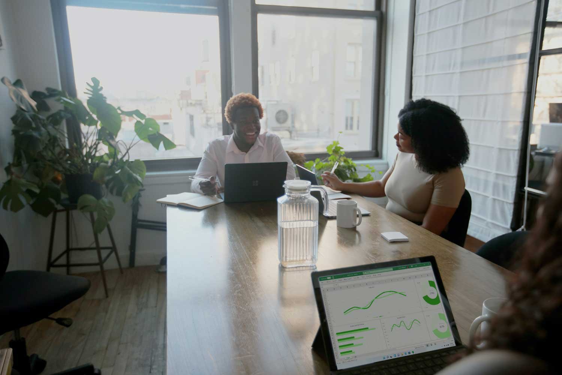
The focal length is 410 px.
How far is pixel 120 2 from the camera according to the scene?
10.4 feet

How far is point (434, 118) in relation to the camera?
1.99 meters

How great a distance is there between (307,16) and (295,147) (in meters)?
1.17

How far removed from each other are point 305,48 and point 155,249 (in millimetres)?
2191

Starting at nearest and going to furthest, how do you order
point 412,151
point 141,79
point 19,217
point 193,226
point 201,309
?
point 201,309
point 193,226
point 412,151
point 19,217
point 141,79

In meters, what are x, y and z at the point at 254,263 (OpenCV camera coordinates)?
(-0.09, 0.25, 1.37)

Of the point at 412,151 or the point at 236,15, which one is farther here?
the point at 236,15

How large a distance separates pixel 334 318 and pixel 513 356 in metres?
0.58

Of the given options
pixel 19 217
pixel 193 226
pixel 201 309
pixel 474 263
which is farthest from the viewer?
pixel 19 217

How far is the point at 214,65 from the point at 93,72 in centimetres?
96

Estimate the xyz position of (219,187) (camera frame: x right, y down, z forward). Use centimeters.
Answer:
(-37, 0, 248)

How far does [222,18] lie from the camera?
3.41 m

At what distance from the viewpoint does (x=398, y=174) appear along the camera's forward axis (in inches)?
88.9

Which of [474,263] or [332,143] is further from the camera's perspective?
[332,143]

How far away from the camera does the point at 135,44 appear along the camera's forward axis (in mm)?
3275

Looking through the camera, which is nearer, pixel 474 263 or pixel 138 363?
pixel 474 263

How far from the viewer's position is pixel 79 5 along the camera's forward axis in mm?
3109

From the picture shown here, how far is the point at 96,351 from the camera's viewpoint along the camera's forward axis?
222cm

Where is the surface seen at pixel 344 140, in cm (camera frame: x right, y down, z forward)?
(62, -46, 398)

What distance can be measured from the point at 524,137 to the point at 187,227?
208cm

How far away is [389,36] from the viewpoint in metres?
3.80

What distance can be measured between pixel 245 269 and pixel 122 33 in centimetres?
268

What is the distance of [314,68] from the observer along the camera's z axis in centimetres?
373
